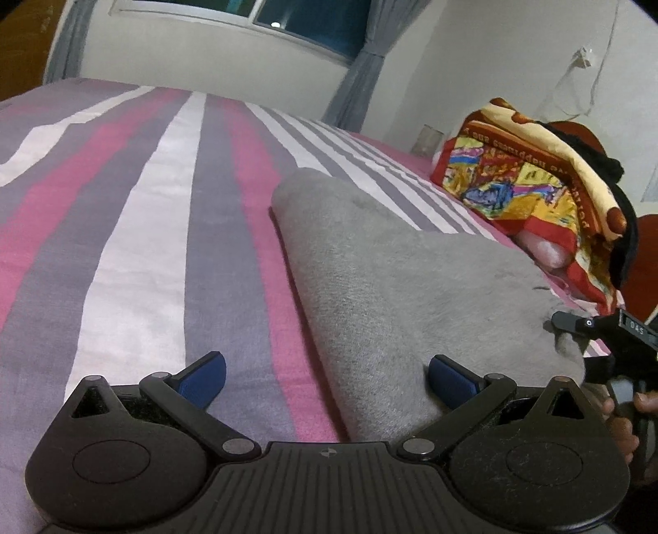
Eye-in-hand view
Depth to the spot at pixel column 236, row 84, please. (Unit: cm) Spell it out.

One hundred forty-eight centimetres

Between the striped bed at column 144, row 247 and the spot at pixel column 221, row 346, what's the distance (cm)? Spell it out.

Eight centimetres

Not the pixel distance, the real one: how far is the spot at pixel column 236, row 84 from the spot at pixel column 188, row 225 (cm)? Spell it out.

One hundred seventy-six centimetres

